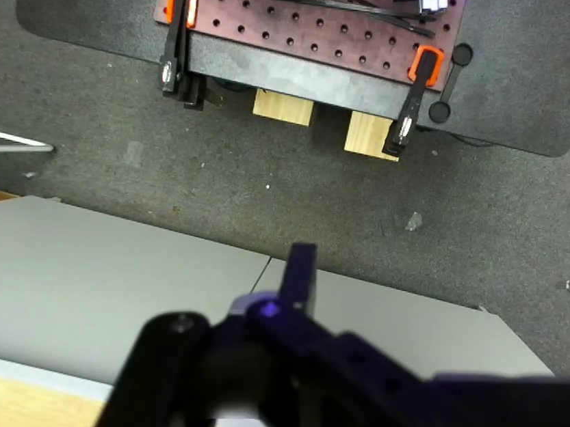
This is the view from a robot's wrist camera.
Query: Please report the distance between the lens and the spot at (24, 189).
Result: 152.9 centimeters
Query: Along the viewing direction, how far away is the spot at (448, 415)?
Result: 7.3 centimeters
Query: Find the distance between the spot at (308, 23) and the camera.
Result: 53.4 centimeters
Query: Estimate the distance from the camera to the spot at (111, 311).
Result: 75.8 centimeters
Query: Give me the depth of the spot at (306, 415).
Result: 9.9 centimeters
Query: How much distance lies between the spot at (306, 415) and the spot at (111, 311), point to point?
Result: 71.3 centimeters
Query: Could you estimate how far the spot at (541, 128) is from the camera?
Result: 52.7 centimeters
